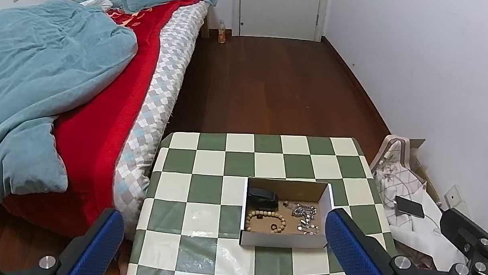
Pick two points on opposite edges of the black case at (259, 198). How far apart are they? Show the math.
Real size ≈ 6.7 cm
Opposite edges: (246, 196), (278, 202)
Size in the image = sqrt((278 - 246)^2 + (202 - 196)^2) = 33 px
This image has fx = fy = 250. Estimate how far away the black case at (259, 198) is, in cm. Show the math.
Distance = focal length * real size / size in the image = 250 * 6.7 / 33 = 50.8 cm
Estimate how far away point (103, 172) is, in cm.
53.4
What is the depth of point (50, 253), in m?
0.782
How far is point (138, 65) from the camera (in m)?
0.895
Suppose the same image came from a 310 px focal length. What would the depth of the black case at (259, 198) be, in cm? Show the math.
Distance = focal length * real size / size in the image = 310 * 6.7 / 33 = 62.9 cm
